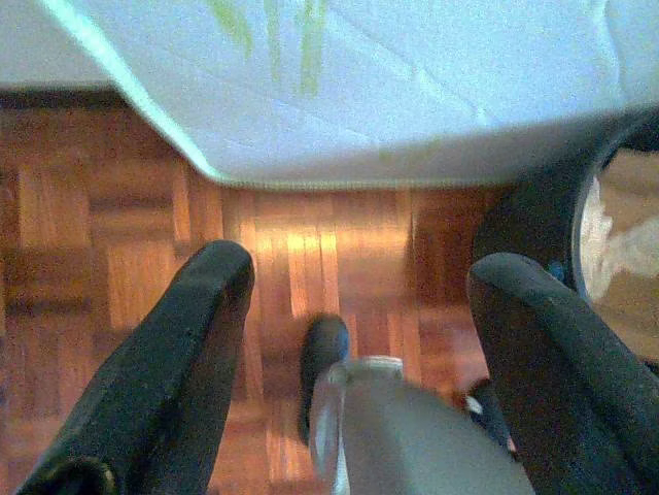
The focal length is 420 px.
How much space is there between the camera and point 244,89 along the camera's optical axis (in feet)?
0.908

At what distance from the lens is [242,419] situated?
66.1cm

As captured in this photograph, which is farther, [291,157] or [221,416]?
[291,157]

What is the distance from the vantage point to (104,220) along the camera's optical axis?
63.5 centimetres

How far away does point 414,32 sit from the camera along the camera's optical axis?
0.230 m

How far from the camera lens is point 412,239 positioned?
2.192 ft

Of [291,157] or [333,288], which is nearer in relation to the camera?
[291,157]

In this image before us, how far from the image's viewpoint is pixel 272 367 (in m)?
0.666

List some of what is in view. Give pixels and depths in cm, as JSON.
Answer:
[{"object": "floor", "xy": [134, 259], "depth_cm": 63.2}]

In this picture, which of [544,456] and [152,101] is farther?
[152,101]

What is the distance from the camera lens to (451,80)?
0.962 ft

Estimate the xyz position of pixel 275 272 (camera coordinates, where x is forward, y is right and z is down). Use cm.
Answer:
(67.3, -9.3, 4.3)

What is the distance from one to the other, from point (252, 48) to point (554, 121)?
1.007 ft

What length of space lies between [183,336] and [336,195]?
60.8cm

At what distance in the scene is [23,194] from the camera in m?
0.640

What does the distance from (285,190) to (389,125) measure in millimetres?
297

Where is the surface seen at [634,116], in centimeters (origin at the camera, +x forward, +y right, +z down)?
(40.3, 29.1, -12.5)

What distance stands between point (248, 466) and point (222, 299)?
2.265 feet
